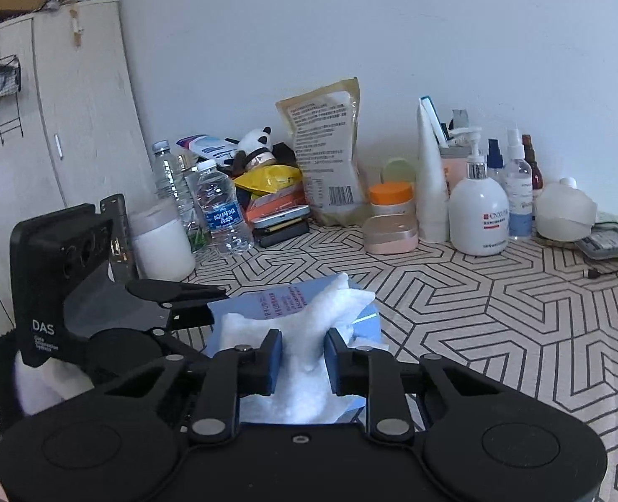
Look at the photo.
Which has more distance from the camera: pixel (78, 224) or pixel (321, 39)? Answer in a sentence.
Pixel (321, 39) is the more distant one.
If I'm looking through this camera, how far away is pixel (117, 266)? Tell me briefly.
Close to 0.410 m.
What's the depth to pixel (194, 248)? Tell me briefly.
0.512 m or so.
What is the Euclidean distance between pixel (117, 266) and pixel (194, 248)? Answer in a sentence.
I'd say 0.140 m.
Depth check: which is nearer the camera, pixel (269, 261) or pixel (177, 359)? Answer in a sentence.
Pixel (177, 359) is nearer the lens.
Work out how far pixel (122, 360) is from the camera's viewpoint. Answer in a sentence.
I'd say 0.129 m.
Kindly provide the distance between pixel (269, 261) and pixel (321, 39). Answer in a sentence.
That's roughly 0.437 m.
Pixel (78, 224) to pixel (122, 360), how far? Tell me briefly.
Close to 0.086 m.
